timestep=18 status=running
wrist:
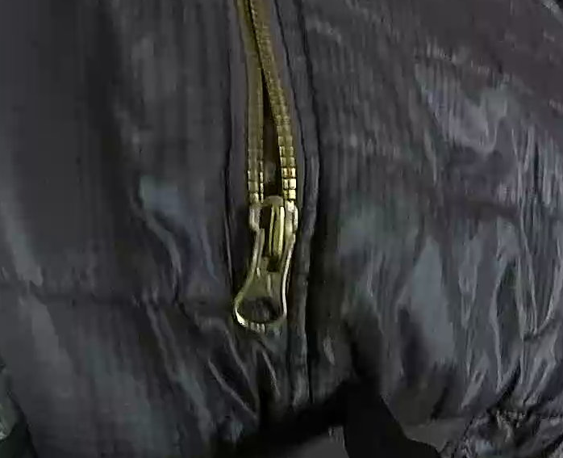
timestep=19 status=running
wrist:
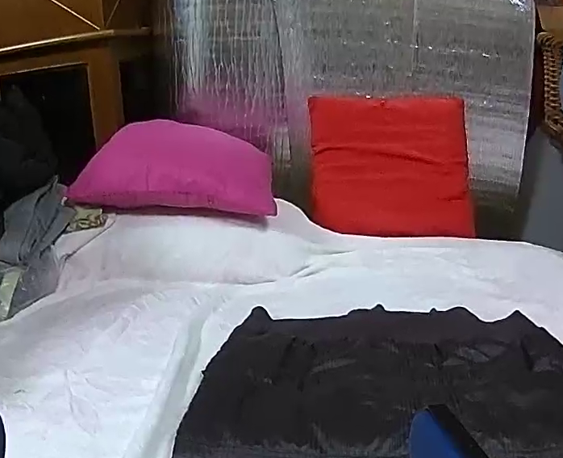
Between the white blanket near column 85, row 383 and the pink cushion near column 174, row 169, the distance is 44.4cm.
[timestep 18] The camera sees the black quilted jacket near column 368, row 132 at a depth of 12.7cm.
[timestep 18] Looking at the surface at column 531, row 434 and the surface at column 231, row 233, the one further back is the surface at column 531, row 434.
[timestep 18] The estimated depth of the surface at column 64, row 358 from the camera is 8.7cm.
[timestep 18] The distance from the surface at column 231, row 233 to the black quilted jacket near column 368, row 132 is 4.8cm.
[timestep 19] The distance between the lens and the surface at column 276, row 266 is 87.0cm.
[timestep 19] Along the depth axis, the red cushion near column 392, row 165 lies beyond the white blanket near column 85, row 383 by 55.9cm.
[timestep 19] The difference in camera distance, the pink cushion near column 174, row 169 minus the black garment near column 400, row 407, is 43.9cm.
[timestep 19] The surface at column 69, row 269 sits 86.1cm from the camera.
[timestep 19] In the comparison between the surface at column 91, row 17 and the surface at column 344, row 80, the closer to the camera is the surface at column 91, row 17.
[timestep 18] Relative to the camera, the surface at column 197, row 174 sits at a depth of 10.4cm.
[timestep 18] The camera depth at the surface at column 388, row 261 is 12.3cm.
